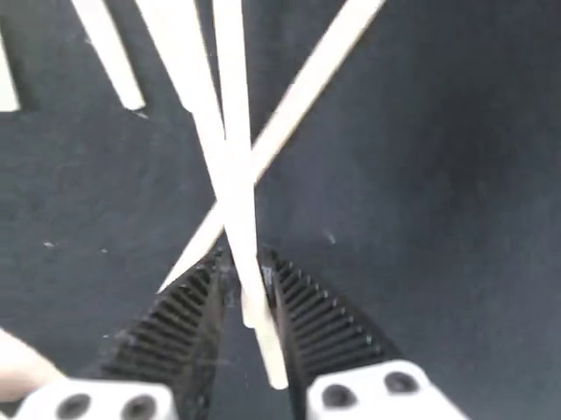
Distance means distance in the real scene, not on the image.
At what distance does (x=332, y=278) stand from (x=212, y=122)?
0.076 m

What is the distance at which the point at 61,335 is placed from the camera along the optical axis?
0.143m

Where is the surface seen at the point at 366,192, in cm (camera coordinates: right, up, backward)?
(3.1, 0.4, -13.6)

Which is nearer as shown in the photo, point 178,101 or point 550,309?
point 178,101

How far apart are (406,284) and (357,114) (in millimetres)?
70

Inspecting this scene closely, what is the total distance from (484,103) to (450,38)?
0.025 metres

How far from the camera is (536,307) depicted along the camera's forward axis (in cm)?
16.7

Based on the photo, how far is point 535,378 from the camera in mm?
183

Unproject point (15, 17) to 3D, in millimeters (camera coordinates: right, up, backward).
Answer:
(-68, 49, -104)

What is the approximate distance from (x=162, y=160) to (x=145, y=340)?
56 millimetres

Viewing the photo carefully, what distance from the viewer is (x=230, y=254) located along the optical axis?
12.1 centimetres

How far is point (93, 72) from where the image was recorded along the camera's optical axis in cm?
11.1

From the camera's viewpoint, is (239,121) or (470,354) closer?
(239,121)

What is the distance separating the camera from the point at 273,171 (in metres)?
0.129

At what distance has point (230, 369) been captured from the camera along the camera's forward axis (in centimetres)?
15.8

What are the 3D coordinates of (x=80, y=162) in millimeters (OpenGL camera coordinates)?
(-59, 13, -120)

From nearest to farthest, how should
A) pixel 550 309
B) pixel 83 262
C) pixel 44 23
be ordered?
pixel 44 23 < pixel 83 262 < pixel 550 309

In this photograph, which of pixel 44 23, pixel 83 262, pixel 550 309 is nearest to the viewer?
pixel 44 23

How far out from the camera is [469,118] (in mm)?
131

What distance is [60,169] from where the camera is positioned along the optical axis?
0.121 m

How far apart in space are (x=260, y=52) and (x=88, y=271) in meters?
0.091

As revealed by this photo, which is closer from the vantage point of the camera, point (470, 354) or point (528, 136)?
point (528, 136)
